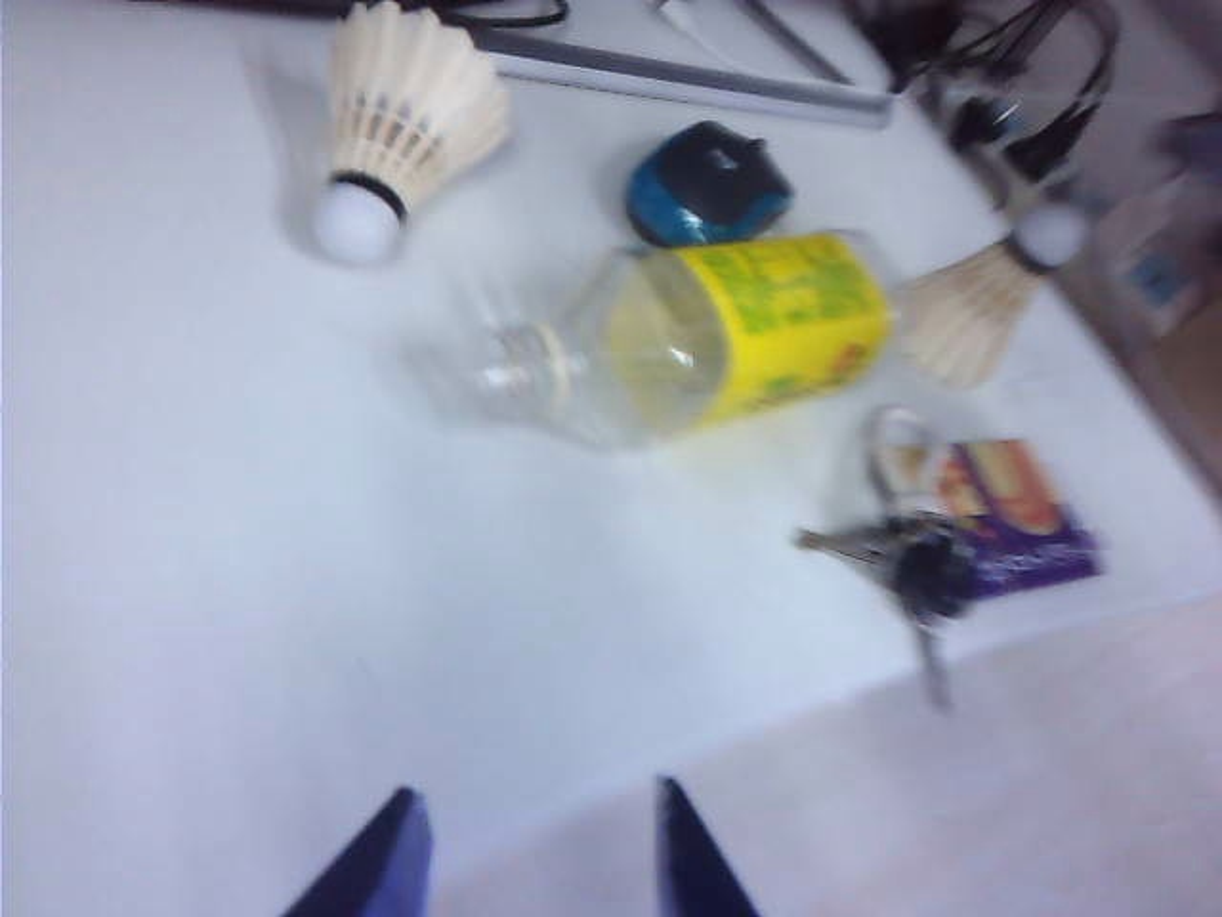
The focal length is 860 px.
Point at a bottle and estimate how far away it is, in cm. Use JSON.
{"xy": [680, 339], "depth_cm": 27.3}
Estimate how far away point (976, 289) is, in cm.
38.3
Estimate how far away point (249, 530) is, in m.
0.23
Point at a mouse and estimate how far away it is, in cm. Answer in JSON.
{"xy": [711, 186], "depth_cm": 35.6}
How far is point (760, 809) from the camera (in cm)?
31.8
